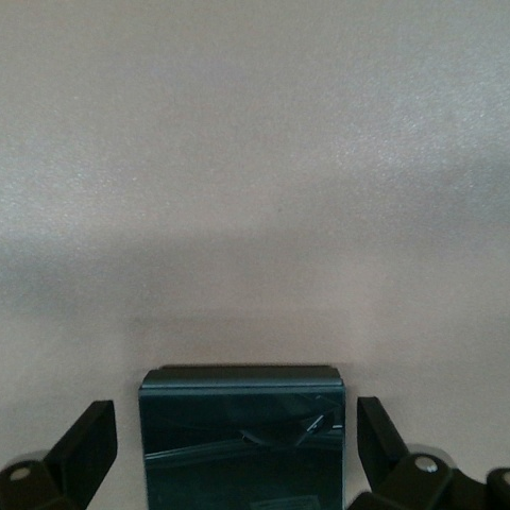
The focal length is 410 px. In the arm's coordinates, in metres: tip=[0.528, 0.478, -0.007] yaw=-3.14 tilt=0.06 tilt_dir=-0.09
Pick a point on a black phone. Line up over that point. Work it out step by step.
Black phone: pixel (239, 446)
Spot straight below the gripper: (236, 406)
Gap right in the image ≈ 0.003 m
Gap up in the image ≈ -0.004 m
Image right, in the arm's axes = (cos(yaw), sin(yaw)) = (cos(-3.14), sin(-3.14)) = (-1.000, -0.002)
Image up, in the arm's axes = (-sin(yaw), cos(yaw)) = (0.002, -1.000)
Move = gap right · image right + gap up · image up = 0.003 · (-1.000, -0.002) + (-0.004) · (0.002, -1.000) = (-0.003, 0.004) m
Target = tip + move = (0.528, 0.478) + (-0.003, 0.004) = (0.525, 0.482) m
Length of the move = √((-0.003)² + 0.004²) = 0.005 m
Already lined up (within 0.02 m)? 0.005 < 0.02, so yes
